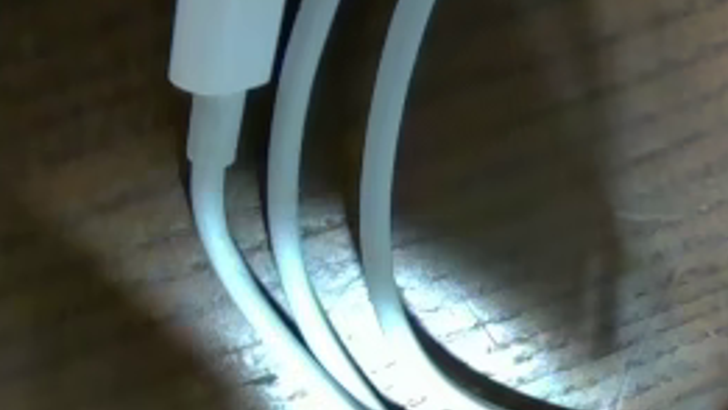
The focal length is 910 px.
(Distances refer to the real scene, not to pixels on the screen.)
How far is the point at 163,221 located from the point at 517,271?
0.037 m

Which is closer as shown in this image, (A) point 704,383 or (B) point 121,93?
(B) point 121,93

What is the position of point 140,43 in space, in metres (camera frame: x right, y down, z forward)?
(-0.019, -0.014, 0.085)

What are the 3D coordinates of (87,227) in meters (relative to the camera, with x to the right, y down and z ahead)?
(-0.025, 0.002, 0.090)

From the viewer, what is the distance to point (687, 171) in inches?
3.84

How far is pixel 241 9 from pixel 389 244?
2.7 cm

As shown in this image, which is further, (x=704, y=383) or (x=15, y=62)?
(x=704, y=383)

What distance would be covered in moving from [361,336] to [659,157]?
0.038 meters

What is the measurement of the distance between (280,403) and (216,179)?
2.8cm

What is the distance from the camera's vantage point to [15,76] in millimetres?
84

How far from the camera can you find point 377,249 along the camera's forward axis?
9.4cm

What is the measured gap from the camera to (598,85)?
0.302ft

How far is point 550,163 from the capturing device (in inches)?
3.73

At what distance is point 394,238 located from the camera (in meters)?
0.095

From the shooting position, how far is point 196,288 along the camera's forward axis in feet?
0.310

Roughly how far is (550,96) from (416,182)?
16mm

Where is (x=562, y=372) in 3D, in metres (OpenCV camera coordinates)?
(0.024, 0.020, 0.106)

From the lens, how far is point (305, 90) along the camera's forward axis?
87 millimetres

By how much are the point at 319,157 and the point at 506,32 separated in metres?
0.022

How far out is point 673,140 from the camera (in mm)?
96

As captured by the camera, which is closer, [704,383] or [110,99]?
[110,99]
